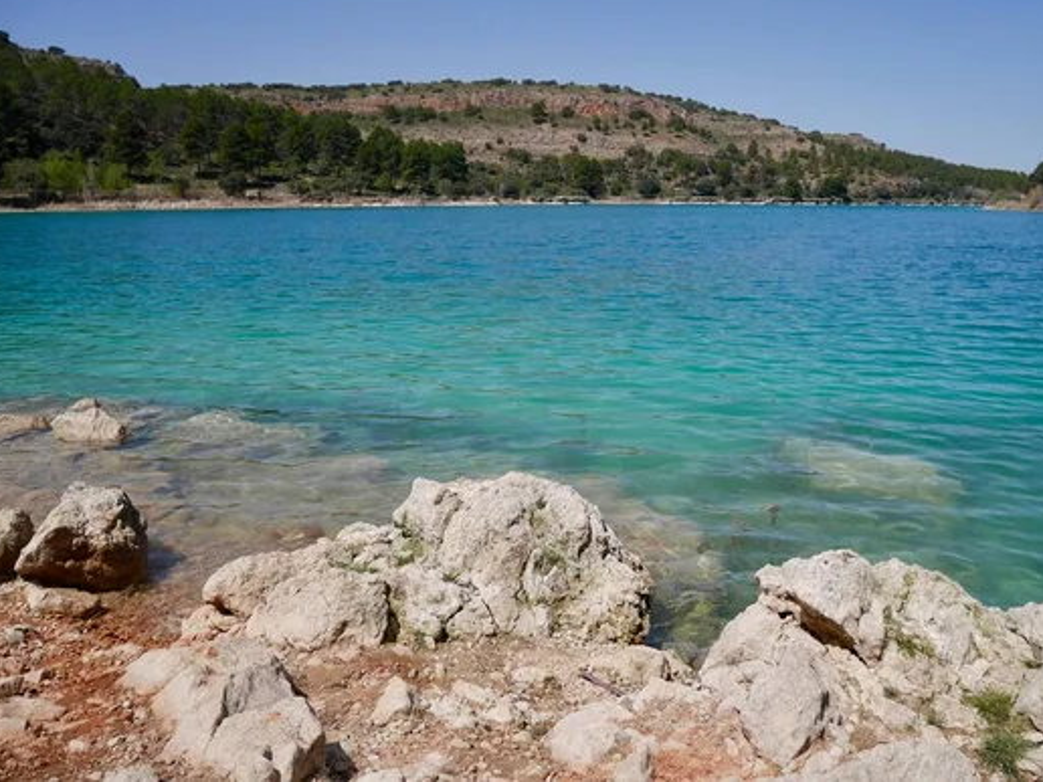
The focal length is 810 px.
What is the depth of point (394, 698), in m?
5.160
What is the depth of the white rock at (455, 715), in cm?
518.4
